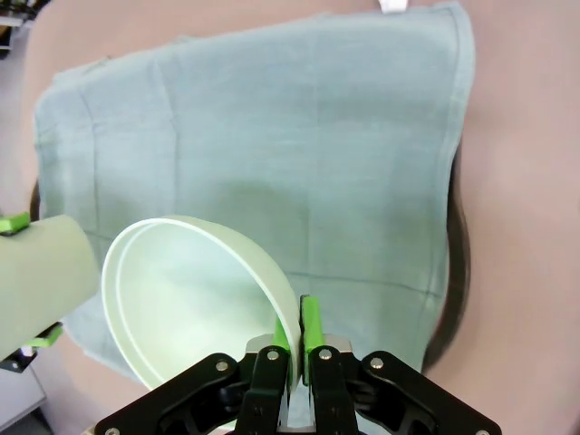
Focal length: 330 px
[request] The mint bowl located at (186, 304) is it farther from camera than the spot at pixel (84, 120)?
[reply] no
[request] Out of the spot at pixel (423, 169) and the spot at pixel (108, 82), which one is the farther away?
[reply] The spot at pixel (108, 82), by depth.
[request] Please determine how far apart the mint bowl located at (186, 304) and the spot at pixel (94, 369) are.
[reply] Around 34.0 cm.
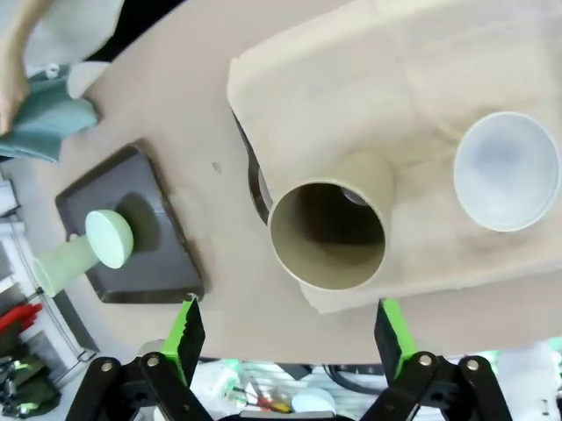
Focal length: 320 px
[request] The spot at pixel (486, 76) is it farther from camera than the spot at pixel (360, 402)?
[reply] no
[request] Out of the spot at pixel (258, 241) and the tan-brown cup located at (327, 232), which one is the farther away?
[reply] The spot at pixel (258, 241), by depth.
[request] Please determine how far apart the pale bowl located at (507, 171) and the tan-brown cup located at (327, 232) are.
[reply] Around 20.5 cm.
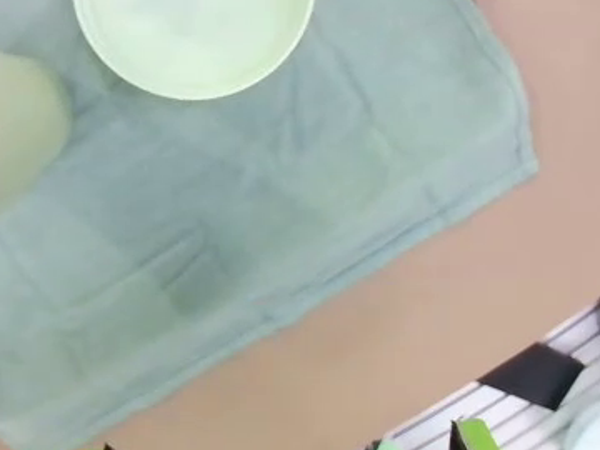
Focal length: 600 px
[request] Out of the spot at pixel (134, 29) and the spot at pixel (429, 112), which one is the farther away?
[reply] The spot at pixel (429, 112), by depth.
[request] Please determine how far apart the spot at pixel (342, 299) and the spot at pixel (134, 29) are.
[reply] Around 20.5 cm.
